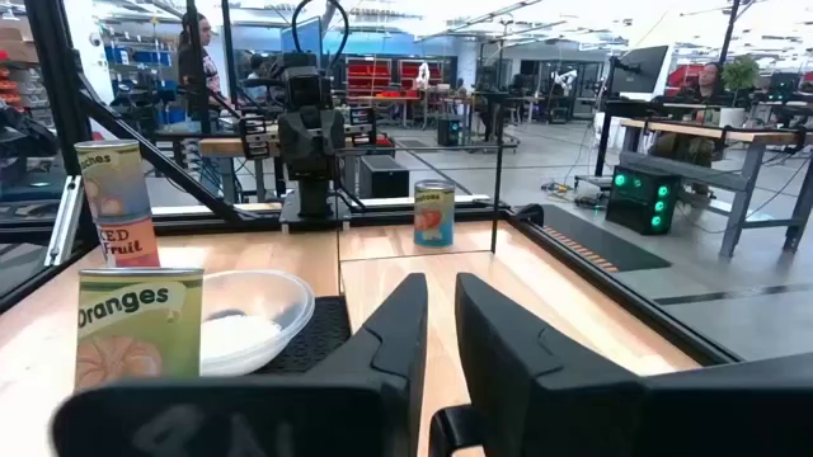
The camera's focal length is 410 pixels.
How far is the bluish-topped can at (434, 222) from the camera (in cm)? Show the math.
True size ≈ 10.9 cm
Edge pixels: (434, 180), (434, 246)
Apparent size = 246 - 180 = 66 px
Distance = focal length * true size / apparent size = 410 * 10.9 / 66 = 67.7 cm
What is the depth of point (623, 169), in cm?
383.1
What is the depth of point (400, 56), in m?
4.691
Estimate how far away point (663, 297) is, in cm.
238.2
